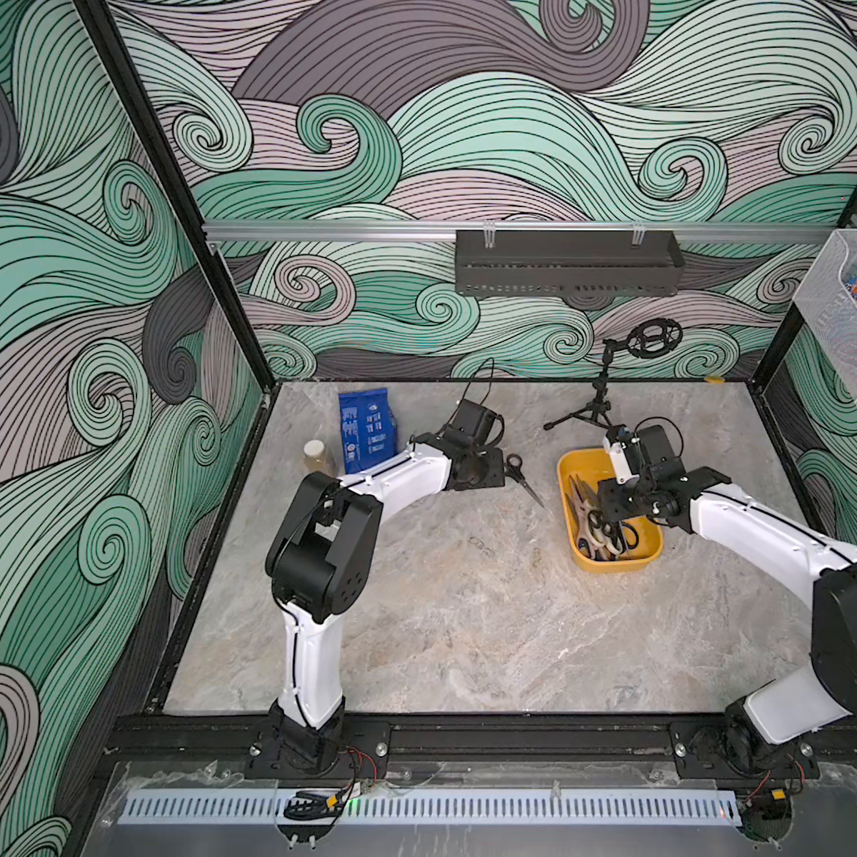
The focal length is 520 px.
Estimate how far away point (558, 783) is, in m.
0.724
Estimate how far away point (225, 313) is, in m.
1.092
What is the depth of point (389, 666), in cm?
83.0
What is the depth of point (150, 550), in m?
0.857
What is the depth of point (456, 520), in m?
1.001
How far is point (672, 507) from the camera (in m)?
0.648
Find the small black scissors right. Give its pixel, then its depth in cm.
(518, 475), 106.1 cm
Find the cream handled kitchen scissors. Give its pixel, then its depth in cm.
(580, 510), 98.9 cm
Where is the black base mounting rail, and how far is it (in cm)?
(144, 747), 75.8 cm
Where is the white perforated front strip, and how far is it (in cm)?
(143, 806), 70.8 cm
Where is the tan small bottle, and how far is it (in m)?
(313, 450), 0.975 m
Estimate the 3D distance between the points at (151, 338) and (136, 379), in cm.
8.4
